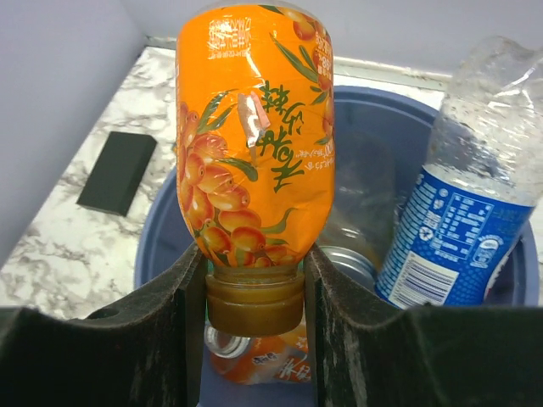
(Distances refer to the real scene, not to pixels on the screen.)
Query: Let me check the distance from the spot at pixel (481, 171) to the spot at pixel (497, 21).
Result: Approx. 16.9 in
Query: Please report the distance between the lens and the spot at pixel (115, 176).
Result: Approx. 23.9 in
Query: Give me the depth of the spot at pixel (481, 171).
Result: Approx. 5.9 in
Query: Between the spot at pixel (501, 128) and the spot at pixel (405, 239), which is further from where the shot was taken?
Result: The spot at pixel (405, 239)
